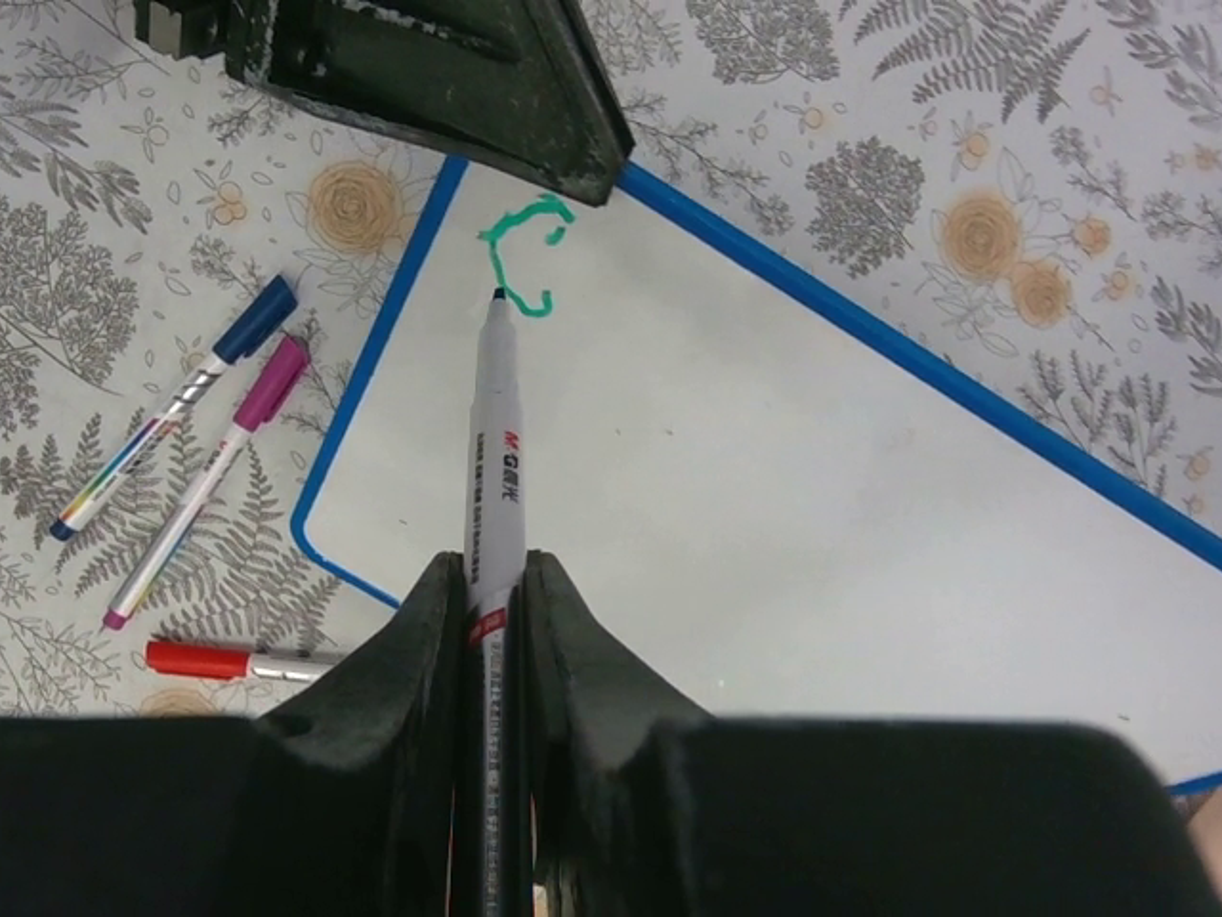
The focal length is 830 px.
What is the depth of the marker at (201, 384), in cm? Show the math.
True size ~ 14.0 cm
Endpoints: (60, 540), (290, 287)
Size in the image = sqrt((290 - 60)**2 + (540 - 287)**2) = 342 px
Depth = focal length * true size / size in the image = 830 * 14.0 / 342 = 34.0 cm
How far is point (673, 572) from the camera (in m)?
0.285
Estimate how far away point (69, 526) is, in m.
0.335
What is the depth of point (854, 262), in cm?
37.7
